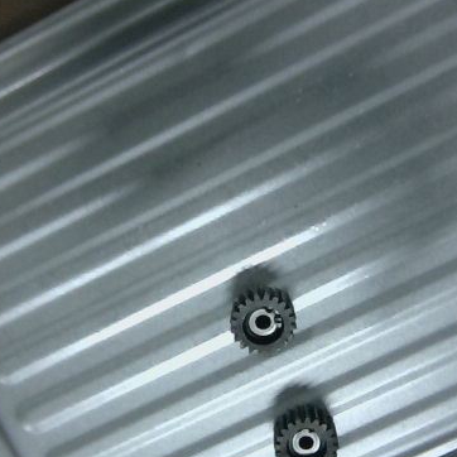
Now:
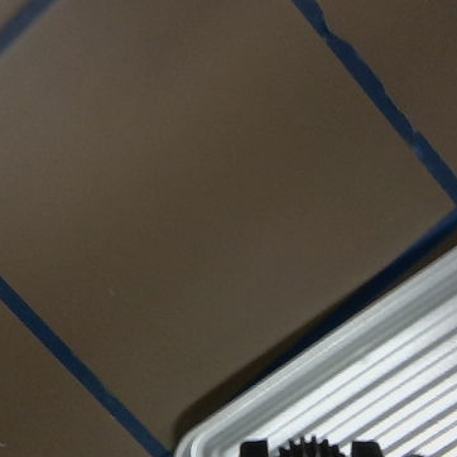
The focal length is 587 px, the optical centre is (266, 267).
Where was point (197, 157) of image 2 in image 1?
out of view
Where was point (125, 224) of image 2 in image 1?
out of view
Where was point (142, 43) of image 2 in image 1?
out of view
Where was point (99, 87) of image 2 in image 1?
out of view
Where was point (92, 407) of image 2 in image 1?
out of view
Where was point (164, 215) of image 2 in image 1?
out of view
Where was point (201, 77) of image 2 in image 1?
out of view
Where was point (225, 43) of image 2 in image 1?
out of view
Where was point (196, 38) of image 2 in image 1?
out of view
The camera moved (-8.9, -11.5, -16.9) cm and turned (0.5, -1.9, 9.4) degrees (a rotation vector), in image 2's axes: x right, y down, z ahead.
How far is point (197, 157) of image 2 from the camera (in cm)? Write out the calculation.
In image 1: out of view, so can't triangulate
Depth by eye ≈ 33.8 cm
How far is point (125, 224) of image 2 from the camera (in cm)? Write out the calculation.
In image 1: out of view, so can't triangulate
Depth by eye ≈ 34.5 cm
